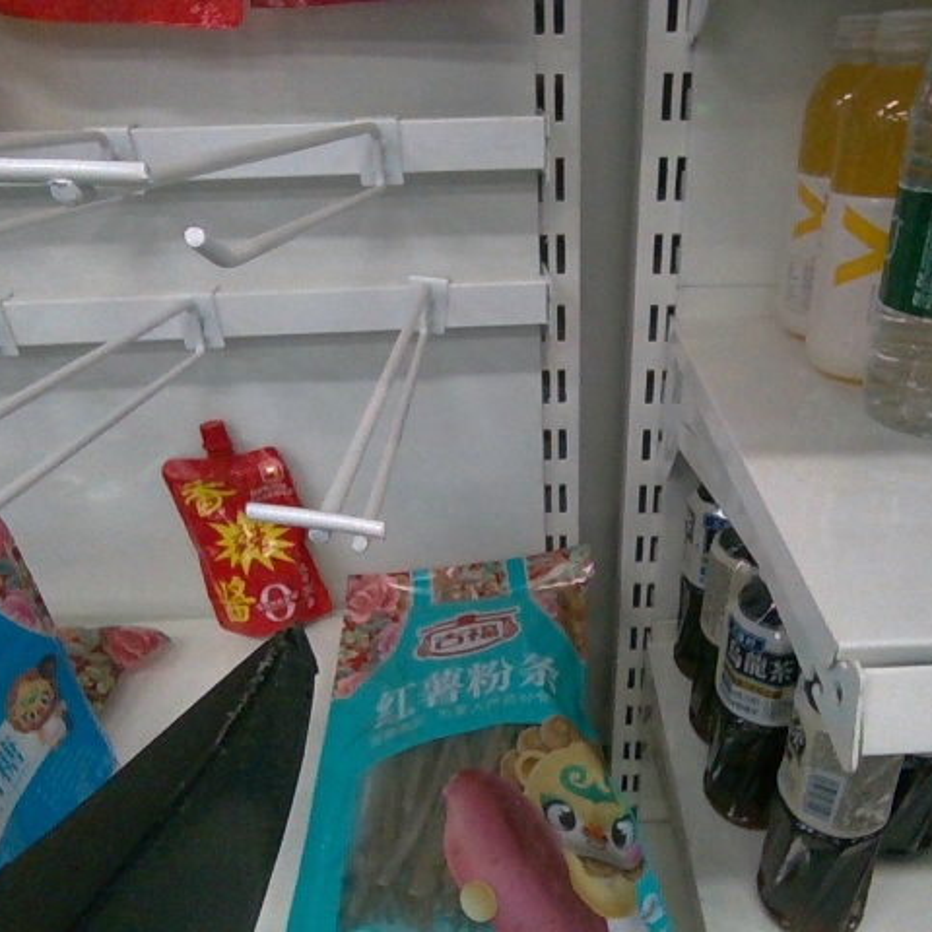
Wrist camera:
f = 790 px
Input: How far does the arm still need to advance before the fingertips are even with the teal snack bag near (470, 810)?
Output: Still 7.8 inches.
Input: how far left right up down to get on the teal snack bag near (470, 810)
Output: Move the gripper 2.2 inches to the left and 11.6 inches down.
